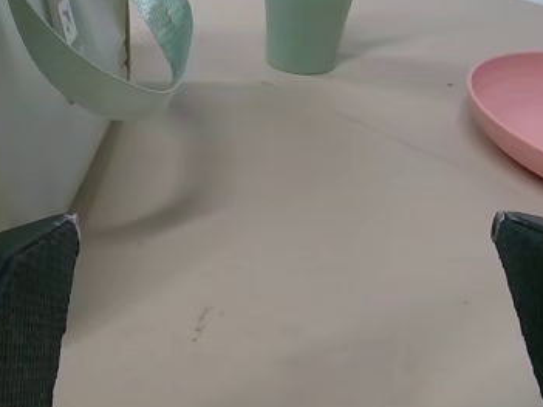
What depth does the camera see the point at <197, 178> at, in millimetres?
308 millimetres

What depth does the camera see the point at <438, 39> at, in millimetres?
510 millimetres

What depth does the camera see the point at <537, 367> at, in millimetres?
94 millimetres

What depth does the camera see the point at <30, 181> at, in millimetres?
183 millimetres

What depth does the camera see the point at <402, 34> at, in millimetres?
514 millimetres

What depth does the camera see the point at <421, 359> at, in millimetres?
219 millimetres

